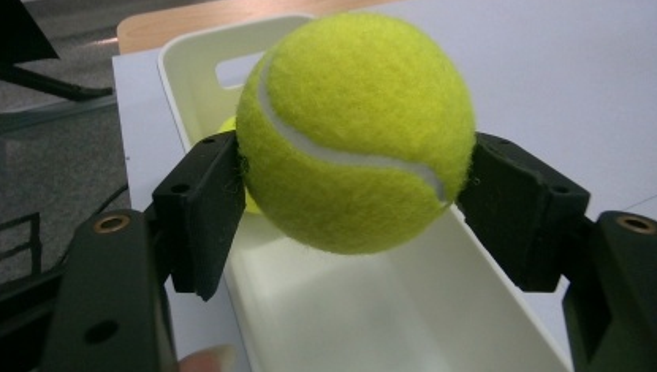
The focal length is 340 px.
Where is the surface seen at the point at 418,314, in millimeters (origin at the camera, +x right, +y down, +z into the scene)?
(53, 75, 199)

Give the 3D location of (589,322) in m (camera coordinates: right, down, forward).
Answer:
(0.050, 0.026, 0.066)

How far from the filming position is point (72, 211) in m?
0.971

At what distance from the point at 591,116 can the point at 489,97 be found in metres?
0.090

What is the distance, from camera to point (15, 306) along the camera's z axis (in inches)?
2.45

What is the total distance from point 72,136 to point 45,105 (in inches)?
6.65

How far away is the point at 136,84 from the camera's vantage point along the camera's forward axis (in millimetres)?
308

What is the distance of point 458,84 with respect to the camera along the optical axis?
73mm

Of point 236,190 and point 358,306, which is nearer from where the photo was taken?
point 236,190

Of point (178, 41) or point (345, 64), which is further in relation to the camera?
point (178, 41)

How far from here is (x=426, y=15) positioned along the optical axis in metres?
0.377

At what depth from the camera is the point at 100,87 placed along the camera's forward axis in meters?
1.220

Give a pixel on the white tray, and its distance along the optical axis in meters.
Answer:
(406,312), 0.203 meters

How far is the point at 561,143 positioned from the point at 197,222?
311 millimetres

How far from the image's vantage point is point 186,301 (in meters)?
0.213

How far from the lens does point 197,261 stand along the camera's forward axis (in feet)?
0.252

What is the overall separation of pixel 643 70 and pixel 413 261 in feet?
1.145

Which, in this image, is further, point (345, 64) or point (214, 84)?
point (214, 84)
